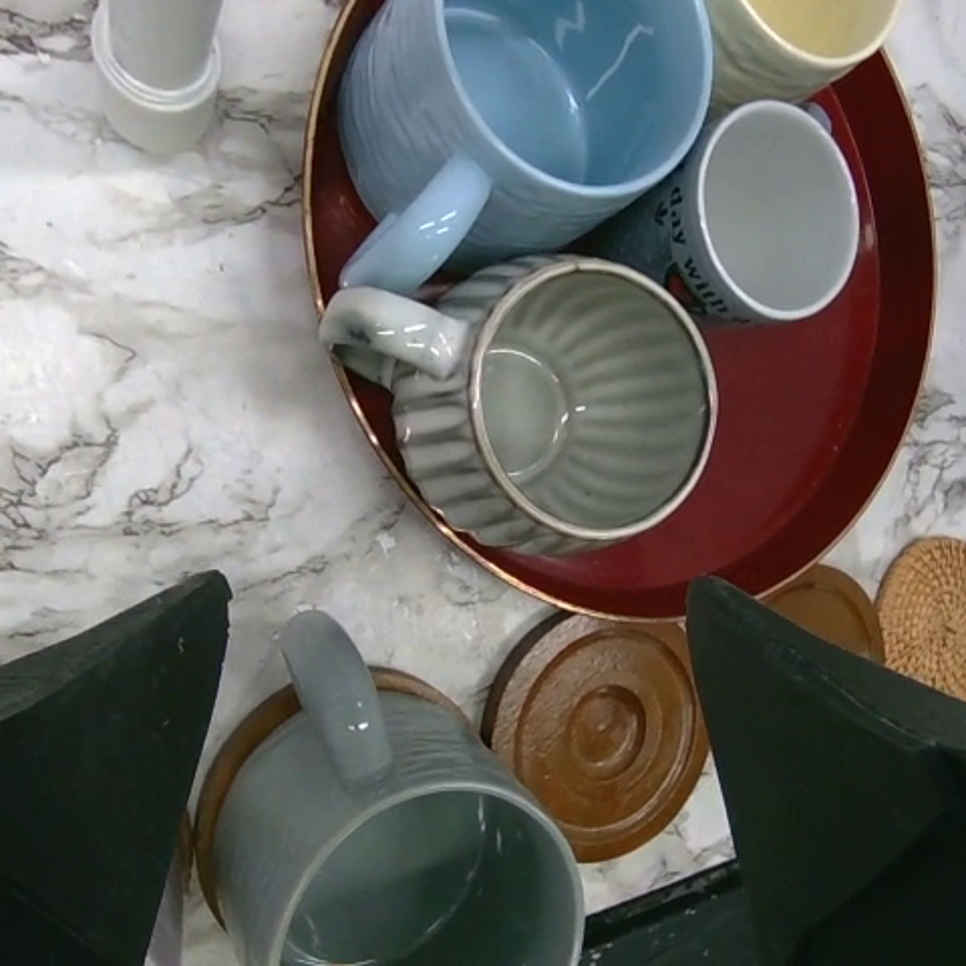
Q1. Where would the red tray located at (818, 391) land, bottom or top, once the image is given a quarter-turn counterclockwise?
A1. Top

Q2. If the robot was trying to centre the red tray located at (818, 391), did its aim overshoot to the right?
A2. No

